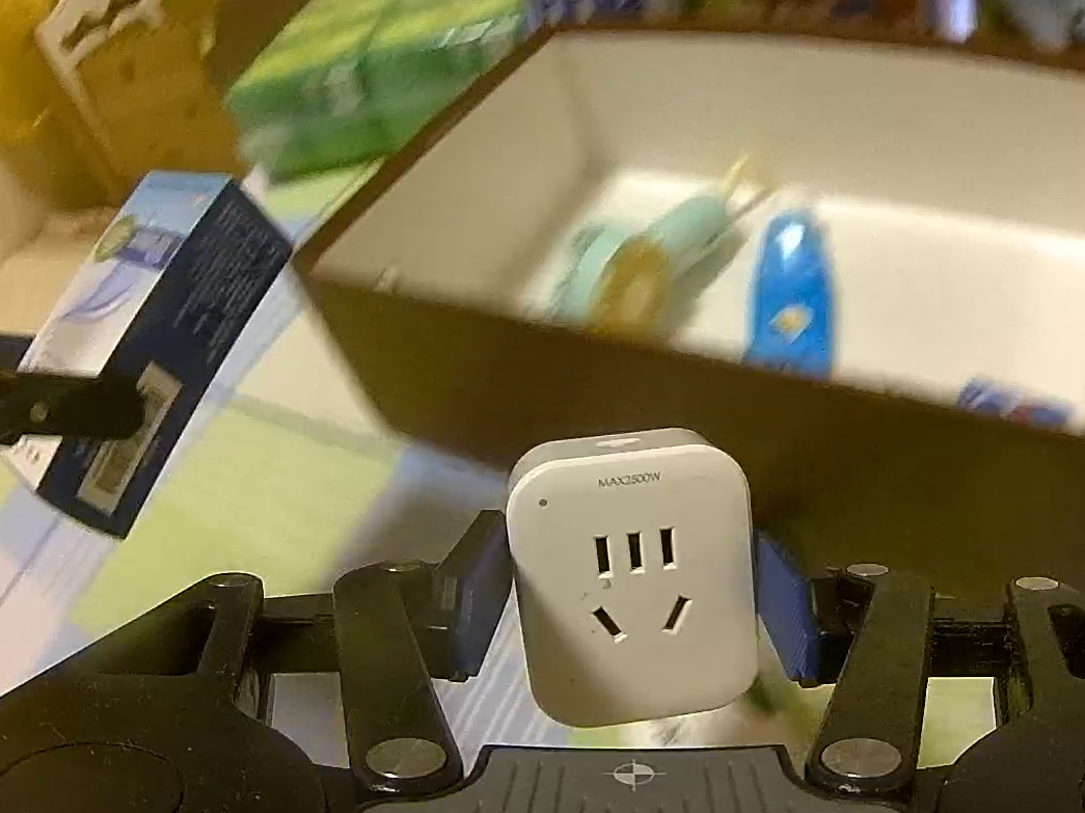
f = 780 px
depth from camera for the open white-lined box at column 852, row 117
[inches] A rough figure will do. Maybe 16in.
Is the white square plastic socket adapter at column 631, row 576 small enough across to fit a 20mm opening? no
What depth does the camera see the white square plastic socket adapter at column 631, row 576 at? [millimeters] The camera is 120mm from the white square plastic socket adapter at column 631, row 576.
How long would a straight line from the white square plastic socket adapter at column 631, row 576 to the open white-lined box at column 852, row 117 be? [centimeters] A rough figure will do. ~35cm
